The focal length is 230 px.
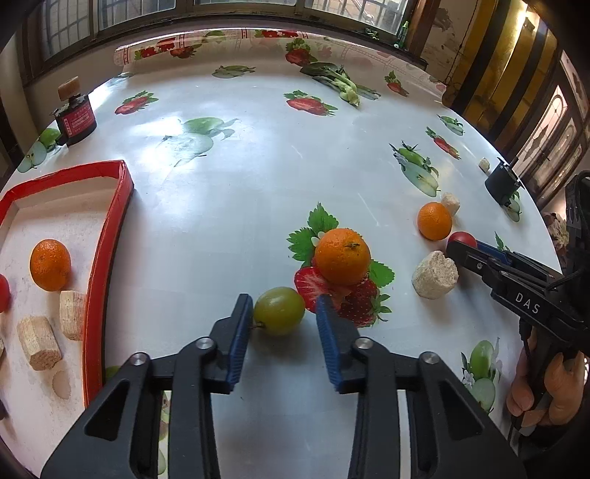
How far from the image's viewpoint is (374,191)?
0.656 feet

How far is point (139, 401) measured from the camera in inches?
1.73

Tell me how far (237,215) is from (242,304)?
0.076 meters

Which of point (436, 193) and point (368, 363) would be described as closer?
point (368, 363)

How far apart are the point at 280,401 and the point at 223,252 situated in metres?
0.099

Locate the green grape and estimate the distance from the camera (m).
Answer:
(279, 310), 0.108 m

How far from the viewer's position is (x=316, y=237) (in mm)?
162

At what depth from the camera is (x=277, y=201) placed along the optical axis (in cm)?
17.4

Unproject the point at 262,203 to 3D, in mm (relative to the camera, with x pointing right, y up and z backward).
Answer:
(-16, 29, -171)

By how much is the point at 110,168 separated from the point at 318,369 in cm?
21.0

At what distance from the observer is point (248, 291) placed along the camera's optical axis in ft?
0.439

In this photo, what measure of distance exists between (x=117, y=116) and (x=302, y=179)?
0.290 meters

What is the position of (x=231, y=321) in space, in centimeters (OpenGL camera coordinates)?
(-2.2, -3.4, -9.1)

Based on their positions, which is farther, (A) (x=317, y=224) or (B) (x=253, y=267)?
(A) (x=317, y=224)

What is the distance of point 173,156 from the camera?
188 mm

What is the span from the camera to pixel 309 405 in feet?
0.334

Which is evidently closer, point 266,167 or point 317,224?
point 317,224

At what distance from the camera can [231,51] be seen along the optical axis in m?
0.360
